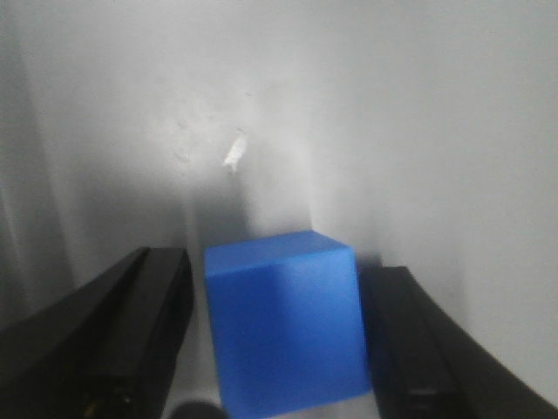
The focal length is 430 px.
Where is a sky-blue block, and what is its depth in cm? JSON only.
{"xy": [288, 331], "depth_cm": 9.9}
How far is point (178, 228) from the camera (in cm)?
12.7
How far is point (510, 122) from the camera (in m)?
0.145
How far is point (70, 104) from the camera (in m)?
0.122
